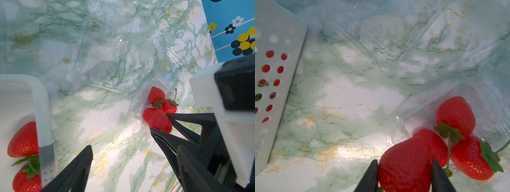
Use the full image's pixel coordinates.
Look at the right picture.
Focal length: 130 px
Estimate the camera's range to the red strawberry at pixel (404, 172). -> It's 7.7 centimetres away.
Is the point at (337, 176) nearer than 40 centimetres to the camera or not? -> Yes
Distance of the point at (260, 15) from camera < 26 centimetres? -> Yes
